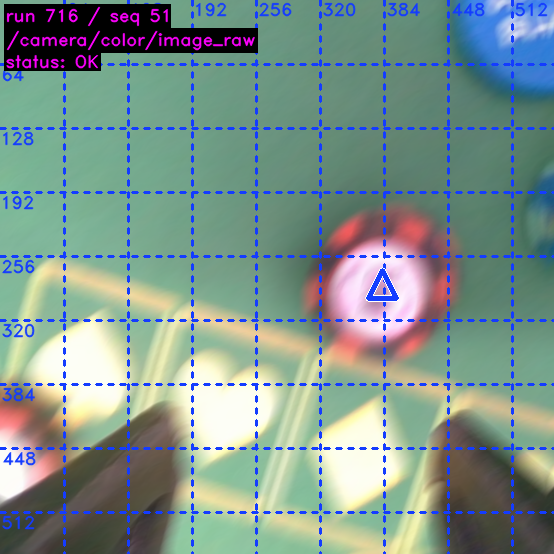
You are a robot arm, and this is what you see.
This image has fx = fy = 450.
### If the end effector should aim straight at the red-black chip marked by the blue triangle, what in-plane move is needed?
Right: 20 mm; up: 15 mm.

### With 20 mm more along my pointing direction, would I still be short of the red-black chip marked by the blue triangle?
Yep.

